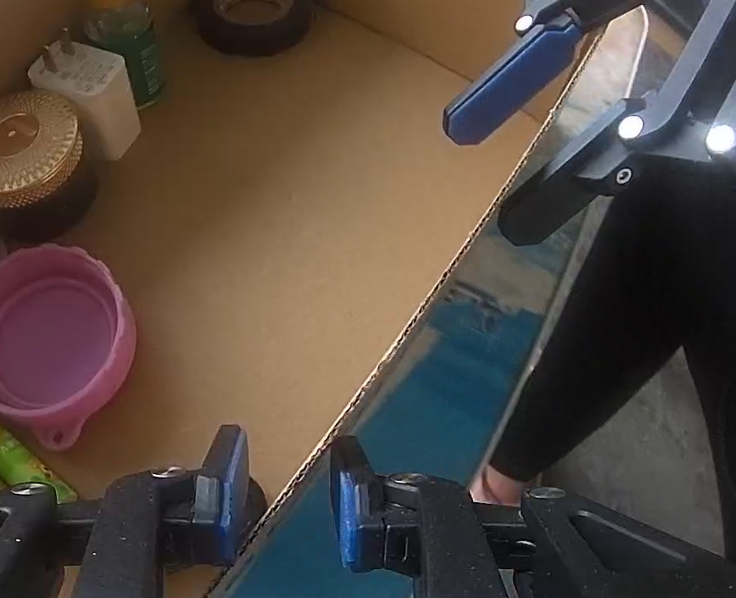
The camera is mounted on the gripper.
Compute the depth of the spot at pixel (49, 85) in camera coordinates. -> about 25.8 centimetres
Straight-line distance, the spot at pixel (365, 499) to the spot at pixel (49, 85)? -> about 25.2 centimetres
the depth at the spot at pixel (43, 8)? -> about 25.5 centimetres
What's the distance from my viewpoint to the spot at pixel (365, 499)? -> about 10.3 centimetres
I'm checking: the spot at pixel (121, 571) further than 3 centimetres from the camera? Return a boolean. -> true
